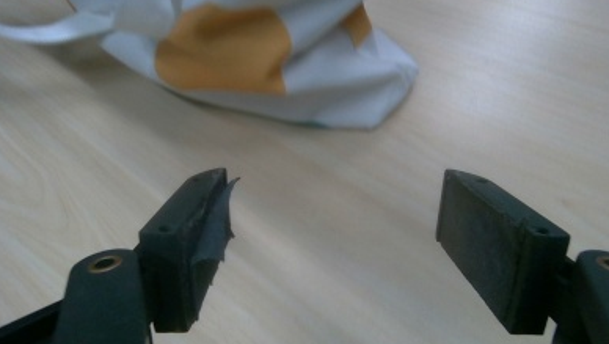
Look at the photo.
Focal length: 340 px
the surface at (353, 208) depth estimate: 20.1 centimeters
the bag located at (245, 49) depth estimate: 18.5 centimeters
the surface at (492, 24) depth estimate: 31.9 centimeters
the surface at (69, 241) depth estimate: 19.5 centimeters
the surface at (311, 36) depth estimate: 18.7 centimeters
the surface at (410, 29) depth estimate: 31.7 centimeters
